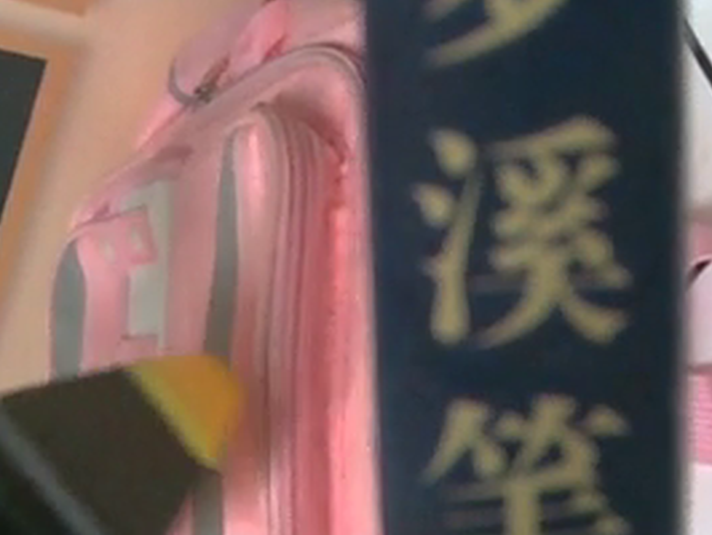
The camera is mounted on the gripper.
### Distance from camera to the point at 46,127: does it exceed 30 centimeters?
Yes

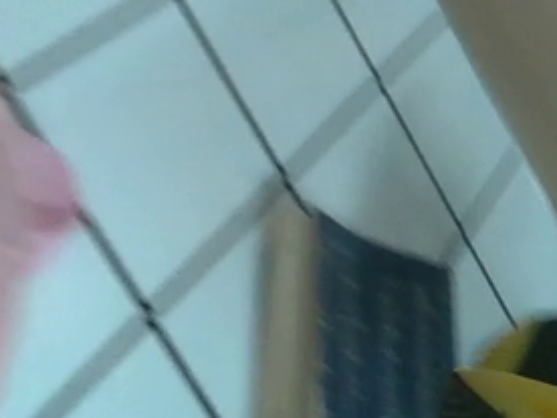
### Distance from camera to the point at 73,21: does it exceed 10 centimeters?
Yes

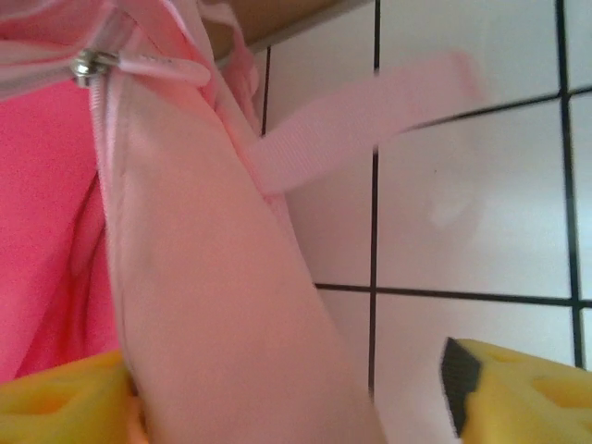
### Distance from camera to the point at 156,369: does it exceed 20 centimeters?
No

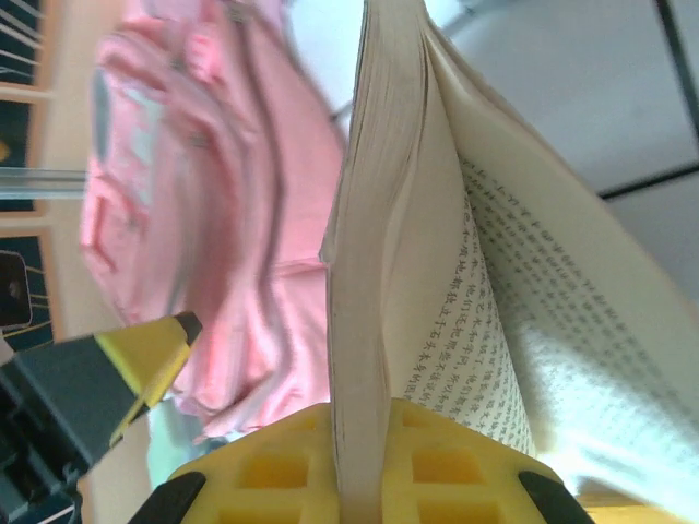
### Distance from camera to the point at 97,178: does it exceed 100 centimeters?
No

